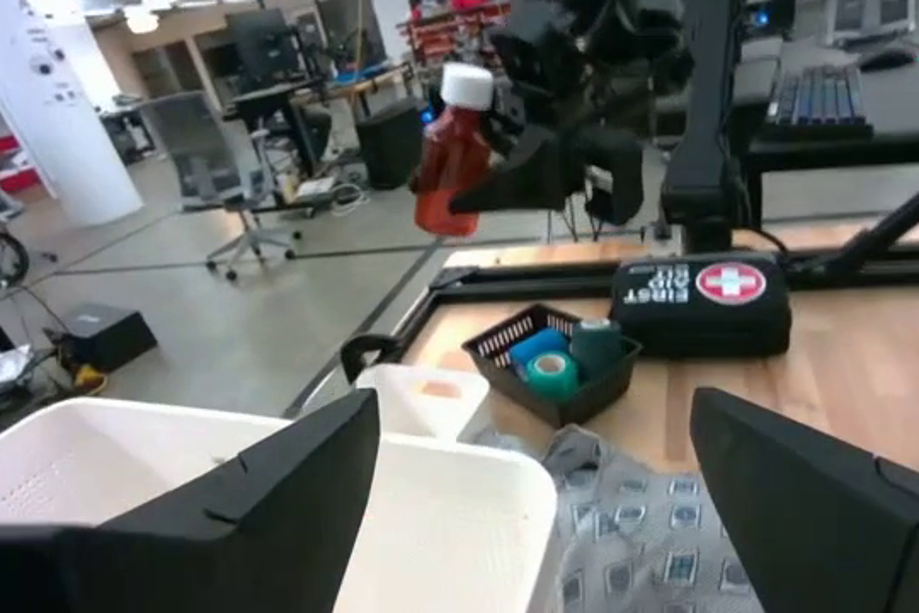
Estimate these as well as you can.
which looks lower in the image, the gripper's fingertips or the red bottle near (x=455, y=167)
the gripper's fingertips
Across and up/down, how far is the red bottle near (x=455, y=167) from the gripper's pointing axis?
left 3.1cm and up 2.3cm
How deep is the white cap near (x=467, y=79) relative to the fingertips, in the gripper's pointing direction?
24.3cm
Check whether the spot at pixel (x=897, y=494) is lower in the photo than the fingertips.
yes
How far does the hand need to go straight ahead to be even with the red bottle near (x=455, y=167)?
24.8cm
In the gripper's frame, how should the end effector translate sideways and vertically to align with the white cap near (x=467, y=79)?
left 2.3cm and up 7.3cm
